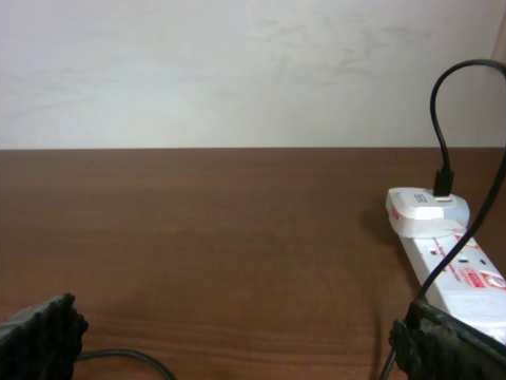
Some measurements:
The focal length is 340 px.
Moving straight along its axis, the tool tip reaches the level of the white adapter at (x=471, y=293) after 6 inches.
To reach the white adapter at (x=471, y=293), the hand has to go right.
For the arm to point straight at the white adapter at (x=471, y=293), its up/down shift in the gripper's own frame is 5 inches down.
